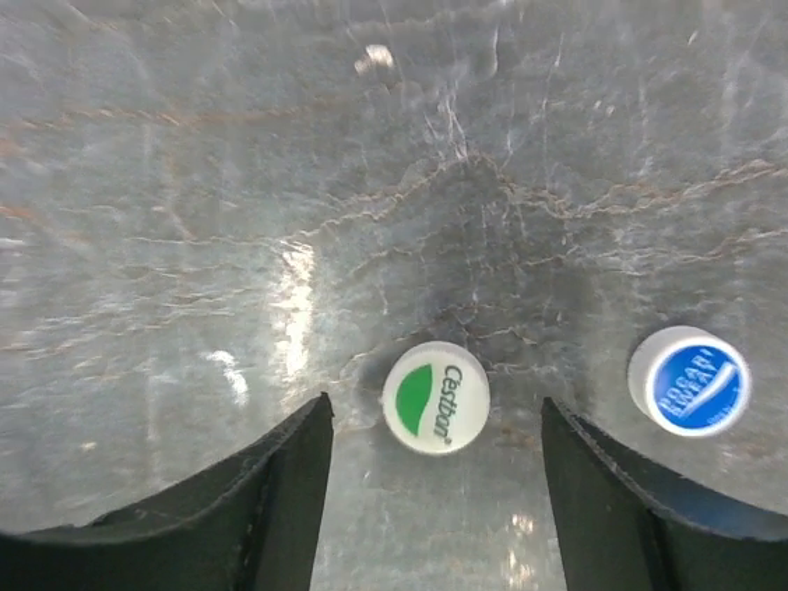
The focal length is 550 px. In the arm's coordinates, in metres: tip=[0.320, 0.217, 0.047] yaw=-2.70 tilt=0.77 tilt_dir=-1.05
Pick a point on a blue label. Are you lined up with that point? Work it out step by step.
Blue label: at (700, 377)
Spot straight below the gripper: (439, 405)
Gap right in the picture ~ 0.072 m
Gap up in the picture ~ 0.008 m
Picture right, in the arm's axes = (cos(yaw), sin(yaw)) = (cos(-2.70), sin(-2.70)) = (-0.904, -0.427)
Picture up, in the arm's axes = (-sin(yaw), cos(yaw)) = (0.427, -0.904)
Move = gap right * picture right + gap up * picture up = 0.072 * (-0.904, -0.427) + 0.008 * (0.427, -0.904) = (-0.062, -0.038) m
Target = tip + move = (0.320, 0.217) + (-0.062, -0.038) = (0.258, 0.179) m
Length of the move = sqrt((-0.062)**2 + (-0.038)**2) = 0.073 m
Lined up (within 0.02 m)? 0.073 >= 0.02, so no
